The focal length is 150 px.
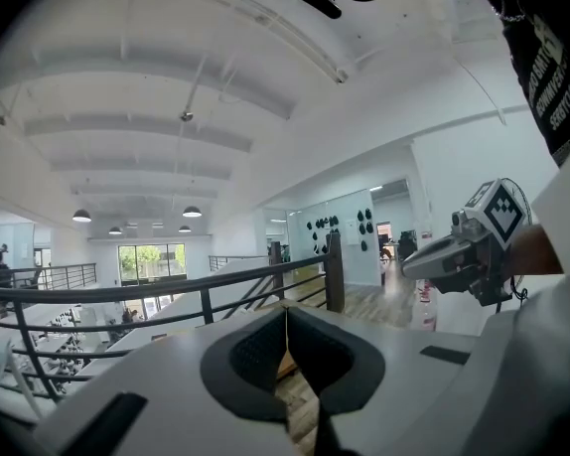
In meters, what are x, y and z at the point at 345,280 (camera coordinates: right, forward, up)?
(1.657, 3.828, -1.442)

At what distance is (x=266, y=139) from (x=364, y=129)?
7.362 feet

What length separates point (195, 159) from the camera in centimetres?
367.7

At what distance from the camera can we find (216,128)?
110.04 inches

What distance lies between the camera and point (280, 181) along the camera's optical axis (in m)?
2.839

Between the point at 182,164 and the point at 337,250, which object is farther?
the point at 182,164

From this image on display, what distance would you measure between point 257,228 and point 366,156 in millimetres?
3120

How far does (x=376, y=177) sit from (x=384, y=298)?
253.2cm

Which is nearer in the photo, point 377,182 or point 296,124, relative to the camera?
point 296,124

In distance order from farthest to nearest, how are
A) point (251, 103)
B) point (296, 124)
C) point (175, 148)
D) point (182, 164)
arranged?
point (182, 164) > point (175, 148) > point (296, 124) > point (251, 103)

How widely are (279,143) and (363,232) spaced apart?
9.253ft

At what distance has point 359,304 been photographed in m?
2.362

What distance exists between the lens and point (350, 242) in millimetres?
3748

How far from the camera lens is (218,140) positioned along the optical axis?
10.096 ft

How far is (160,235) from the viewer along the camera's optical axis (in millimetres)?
4957

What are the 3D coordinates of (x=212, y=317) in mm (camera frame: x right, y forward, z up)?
(-505, 877, -615)

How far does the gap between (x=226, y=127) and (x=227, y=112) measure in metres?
0.444

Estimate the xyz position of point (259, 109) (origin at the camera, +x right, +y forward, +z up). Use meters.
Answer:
(-0.449, 2.303, 2.134)

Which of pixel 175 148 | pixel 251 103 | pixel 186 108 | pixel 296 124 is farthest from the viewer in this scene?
pixel 175 148

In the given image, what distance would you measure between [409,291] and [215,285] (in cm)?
340.5

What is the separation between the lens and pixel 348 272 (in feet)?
12.393

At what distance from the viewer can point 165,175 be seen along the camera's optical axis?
149.80 inches

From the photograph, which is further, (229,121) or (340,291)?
(229,121)
